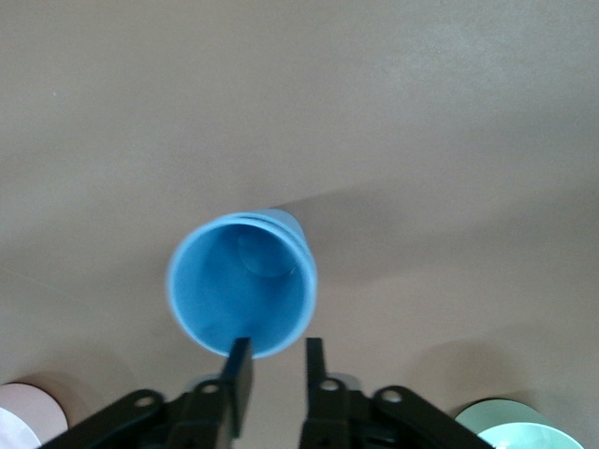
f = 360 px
- Estimate the vertical offset, in the gripper frame, from the end-effector axis to the pale green bowl located at column 511, row 428.
[A] 13 centimetres down
[B] 13 centimetres up
- A
- Tell me how far into the scene the pale green bowl located at column 511, row 428 sits, measured from the camera.
[A] 30 centimetres
[B] 20 centimetres
[C] 70 centimetres
[D] 46 centimetres
- A
- For the pale green bowl located at column 511, row 428, what's the left/right correction for the gripper?
[A] 19 centimetres left
[B] 19 centimetres right
- B
